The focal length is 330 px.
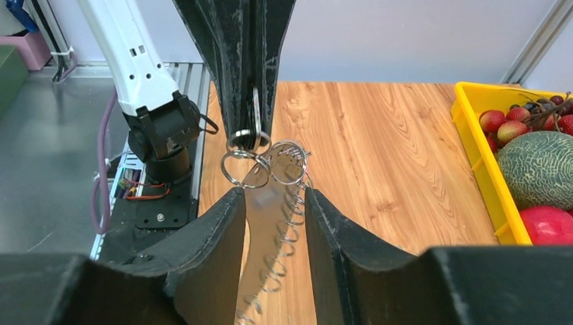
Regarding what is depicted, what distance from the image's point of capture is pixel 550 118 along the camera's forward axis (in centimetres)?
53.4

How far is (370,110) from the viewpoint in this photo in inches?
26.31

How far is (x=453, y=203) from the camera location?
533 millimetres

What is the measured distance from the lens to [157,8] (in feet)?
2.068

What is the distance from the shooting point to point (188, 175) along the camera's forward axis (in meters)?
0.506

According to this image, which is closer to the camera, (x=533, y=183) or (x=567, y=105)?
(x=533, y=183)

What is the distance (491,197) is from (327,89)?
0.362m

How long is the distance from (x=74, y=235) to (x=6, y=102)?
32.7cm

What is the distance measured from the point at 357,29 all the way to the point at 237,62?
0.649 m

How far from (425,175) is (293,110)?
26.6 cm

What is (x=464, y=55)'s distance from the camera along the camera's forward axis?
0.760 meters

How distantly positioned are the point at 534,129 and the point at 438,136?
0.481 ft

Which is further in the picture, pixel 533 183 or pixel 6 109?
pixel 6 109

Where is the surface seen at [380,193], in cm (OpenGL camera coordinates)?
(14.9, -5.0, -53.3)

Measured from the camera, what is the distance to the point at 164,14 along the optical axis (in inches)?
25.13

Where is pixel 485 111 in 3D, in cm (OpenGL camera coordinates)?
(36.2, 9.3, -60.9)

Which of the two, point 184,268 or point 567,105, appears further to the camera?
point 567,105

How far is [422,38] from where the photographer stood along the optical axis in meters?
0.720

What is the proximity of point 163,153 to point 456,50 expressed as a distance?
0.677m

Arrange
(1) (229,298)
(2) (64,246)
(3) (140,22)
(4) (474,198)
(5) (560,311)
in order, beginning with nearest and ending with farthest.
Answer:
(5) (560,311)
(1) (229,298)
(3) (140,22)
(2) (64,246)
(4) (474,198)

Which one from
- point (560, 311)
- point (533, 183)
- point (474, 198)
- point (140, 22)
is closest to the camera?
point (560, 311)

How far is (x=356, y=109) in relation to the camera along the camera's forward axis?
0.667 meters

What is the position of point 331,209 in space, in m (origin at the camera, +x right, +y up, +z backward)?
(0.015, -0.016, -0.113)
